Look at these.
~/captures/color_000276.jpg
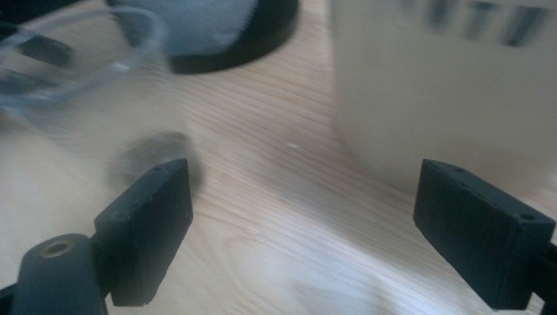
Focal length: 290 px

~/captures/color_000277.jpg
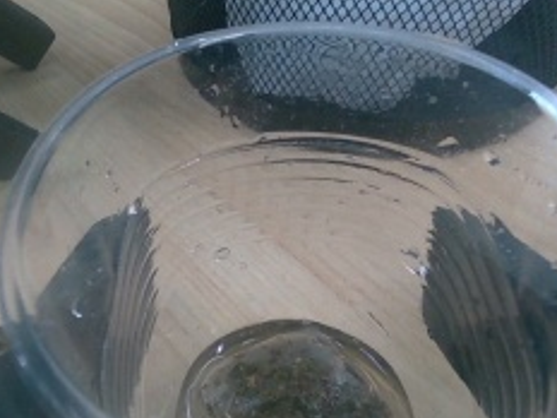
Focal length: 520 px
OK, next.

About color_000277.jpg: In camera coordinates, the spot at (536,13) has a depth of 7.6 in.
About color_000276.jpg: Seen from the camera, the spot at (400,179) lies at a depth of 6.0 in.
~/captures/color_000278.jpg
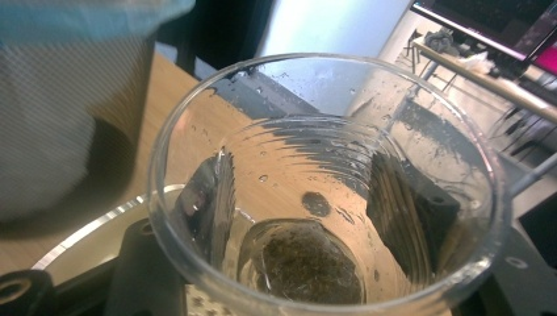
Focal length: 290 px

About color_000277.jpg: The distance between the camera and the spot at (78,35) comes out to 10.7 in.
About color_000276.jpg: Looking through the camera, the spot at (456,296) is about 4.7 in away.
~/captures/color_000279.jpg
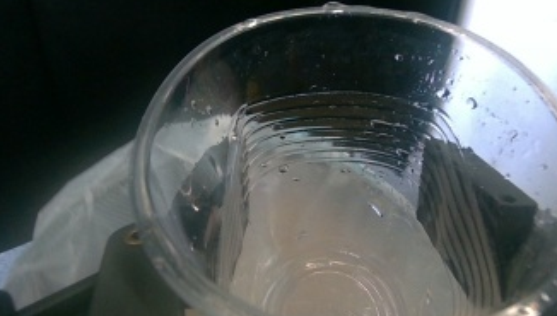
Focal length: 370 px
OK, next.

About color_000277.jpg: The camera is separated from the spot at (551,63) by 8.4 in.
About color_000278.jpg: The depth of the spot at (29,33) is 6.2 in.
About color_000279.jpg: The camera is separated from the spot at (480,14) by 57.7 in.
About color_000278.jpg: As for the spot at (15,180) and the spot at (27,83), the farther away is the spot at (15,180).
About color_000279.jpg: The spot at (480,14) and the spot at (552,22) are 10.6 in apart.
